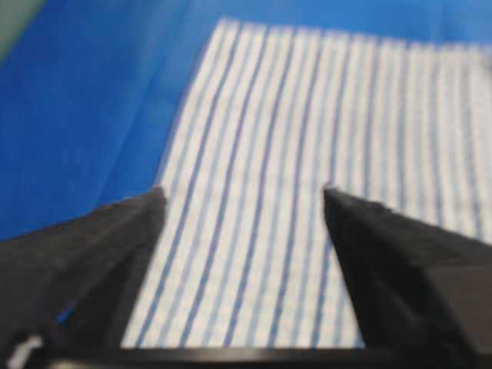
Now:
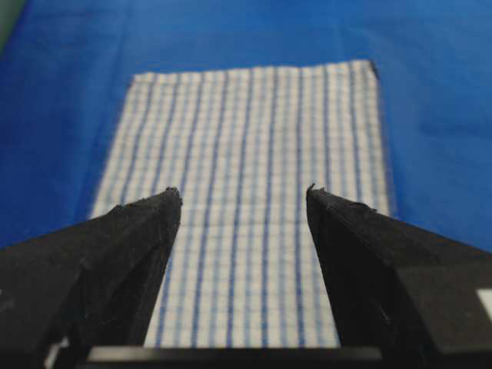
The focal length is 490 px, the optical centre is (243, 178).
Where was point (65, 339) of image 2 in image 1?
on the gripper
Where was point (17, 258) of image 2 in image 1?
on the gripper
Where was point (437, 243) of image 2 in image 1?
on the gripper
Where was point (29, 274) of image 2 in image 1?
on the gripper
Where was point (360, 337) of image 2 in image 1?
on the gripper
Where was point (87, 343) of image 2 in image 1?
on the gripper
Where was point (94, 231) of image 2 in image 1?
on the gripper
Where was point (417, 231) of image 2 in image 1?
on the gripper
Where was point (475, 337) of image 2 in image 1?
on the gripper
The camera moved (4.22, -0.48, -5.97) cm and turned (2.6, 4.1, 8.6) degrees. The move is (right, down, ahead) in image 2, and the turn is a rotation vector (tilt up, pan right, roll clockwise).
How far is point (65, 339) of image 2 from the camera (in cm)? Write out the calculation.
Same point in image 1: it moves with the camera, so can't triangulate
Depth by eye ~ 8.8 cm
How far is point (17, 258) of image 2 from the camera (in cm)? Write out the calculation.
Same point in image 1: it moves with the camera, so can't triangulate
Depth by eye ~ 9.6 cm
